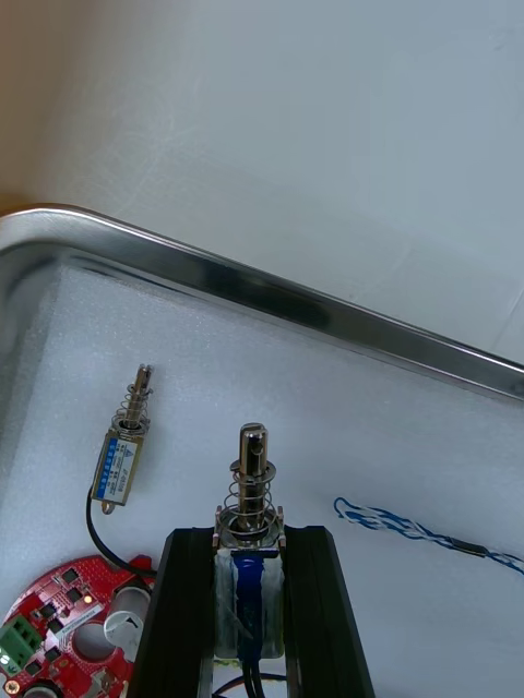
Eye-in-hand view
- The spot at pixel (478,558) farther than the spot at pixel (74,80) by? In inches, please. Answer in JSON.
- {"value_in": 2.3}
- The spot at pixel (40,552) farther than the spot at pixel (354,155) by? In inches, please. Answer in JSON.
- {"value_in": 1.0}
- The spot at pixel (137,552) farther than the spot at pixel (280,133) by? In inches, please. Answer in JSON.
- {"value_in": 1.3}
